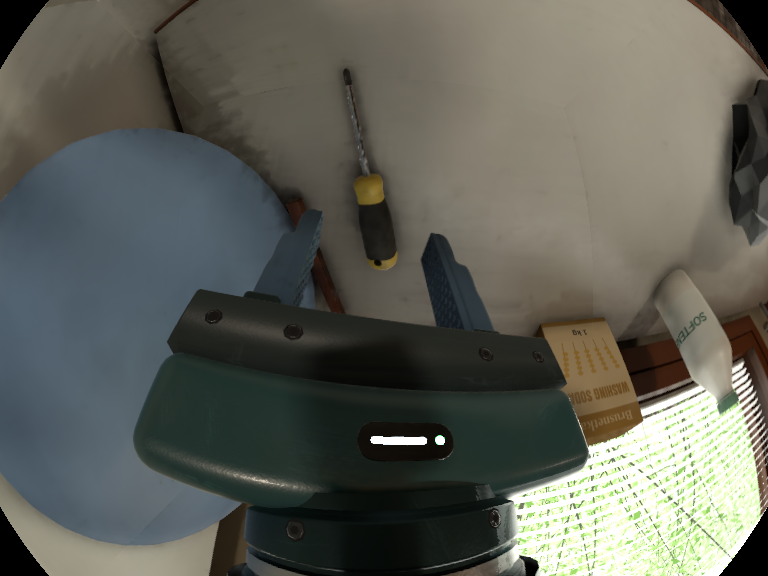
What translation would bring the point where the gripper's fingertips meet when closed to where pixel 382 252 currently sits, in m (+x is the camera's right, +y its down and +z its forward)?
(0.004, -0.006, 0.116)

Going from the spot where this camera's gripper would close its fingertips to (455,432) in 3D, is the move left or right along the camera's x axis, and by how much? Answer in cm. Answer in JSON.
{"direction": "right", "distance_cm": 2.0}

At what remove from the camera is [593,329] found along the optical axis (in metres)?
0.327

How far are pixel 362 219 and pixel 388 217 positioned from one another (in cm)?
2.5

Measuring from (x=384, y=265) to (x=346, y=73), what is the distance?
7.49 inches

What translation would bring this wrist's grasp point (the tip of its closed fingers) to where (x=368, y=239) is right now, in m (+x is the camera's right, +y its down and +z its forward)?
(-0.010, -0.018, 0.110)

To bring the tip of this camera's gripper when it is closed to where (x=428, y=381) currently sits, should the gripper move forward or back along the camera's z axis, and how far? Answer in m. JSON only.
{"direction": "back", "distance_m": 0.092}

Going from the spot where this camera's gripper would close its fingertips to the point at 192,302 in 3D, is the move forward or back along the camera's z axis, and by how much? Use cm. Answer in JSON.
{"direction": "back", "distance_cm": 9.4}

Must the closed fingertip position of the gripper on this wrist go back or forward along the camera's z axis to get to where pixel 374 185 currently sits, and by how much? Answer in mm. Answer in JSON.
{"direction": "forward", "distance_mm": 75}

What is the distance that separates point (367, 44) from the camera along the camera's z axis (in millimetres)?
154

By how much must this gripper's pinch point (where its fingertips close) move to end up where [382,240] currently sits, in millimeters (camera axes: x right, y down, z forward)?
(4, -17, 108)

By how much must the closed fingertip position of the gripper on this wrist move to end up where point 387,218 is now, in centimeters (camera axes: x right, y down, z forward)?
(0.9, -3.7, 9.9)

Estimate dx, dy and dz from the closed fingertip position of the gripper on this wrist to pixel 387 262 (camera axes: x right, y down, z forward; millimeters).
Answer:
(9, 3, 124)

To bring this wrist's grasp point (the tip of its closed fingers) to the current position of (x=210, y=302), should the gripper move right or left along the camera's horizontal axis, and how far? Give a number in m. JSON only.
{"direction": "left", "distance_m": 0.039}

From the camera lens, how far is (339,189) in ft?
0.835

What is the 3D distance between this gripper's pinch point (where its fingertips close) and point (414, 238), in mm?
145

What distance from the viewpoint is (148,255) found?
128 mm

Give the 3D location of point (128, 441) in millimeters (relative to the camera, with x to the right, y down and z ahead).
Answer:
(-186, 111, 105)

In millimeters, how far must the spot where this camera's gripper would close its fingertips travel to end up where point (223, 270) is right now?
135
